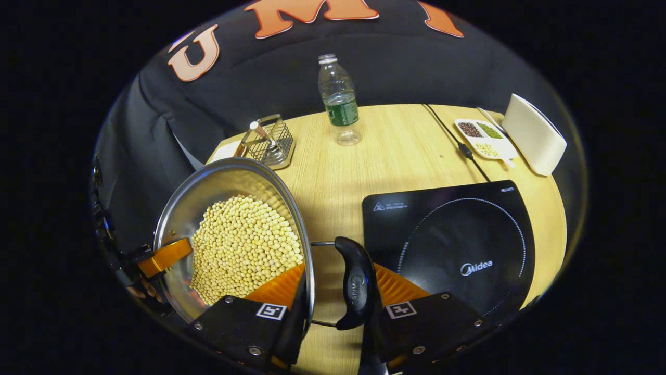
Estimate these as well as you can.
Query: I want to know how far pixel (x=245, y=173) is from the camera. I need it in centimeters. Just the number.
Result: 16.7
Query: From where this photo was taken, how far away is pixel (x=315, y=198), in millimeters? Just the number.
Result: 293
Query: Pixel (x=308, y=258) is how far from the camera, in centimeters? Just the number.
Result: 9.8
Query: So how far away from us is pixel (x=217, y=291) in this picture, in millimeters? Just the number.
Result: 138
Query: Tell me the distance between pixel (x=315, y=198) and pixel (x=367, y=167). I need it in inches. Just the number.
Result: 4.6
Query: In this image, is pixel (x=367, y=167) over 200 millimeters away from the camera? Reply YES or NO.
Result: YES
